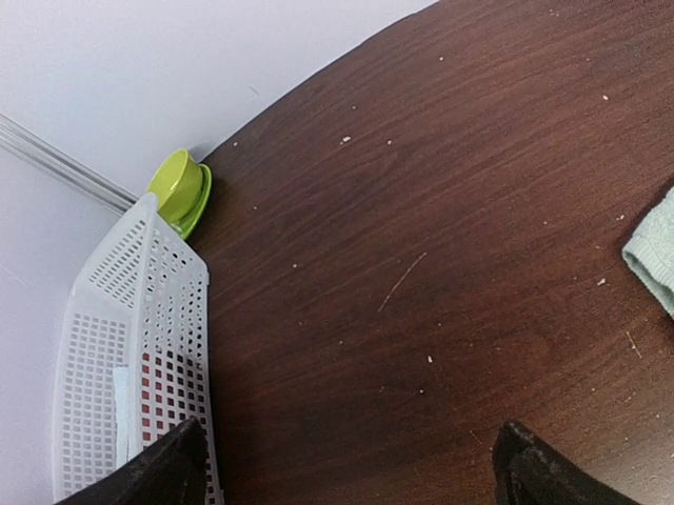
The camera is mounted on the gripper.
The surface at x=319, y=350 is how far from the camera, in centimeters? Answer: Its depth is about 27.0 cm.
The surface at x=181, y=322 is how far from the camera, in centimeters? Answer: Its depth is about 30.3 cm.
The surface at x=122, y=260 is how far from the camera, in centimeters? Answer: Its depth is about 38.2 cm.
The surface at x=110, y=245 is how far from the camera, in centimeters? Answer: Its depth is about 36.4 cm.
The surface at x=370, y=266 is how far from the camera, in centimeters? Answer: Its depth is about 27.6 cm.
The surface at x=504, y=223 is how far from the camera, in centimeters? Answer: Its depth is about 22.9 cm.
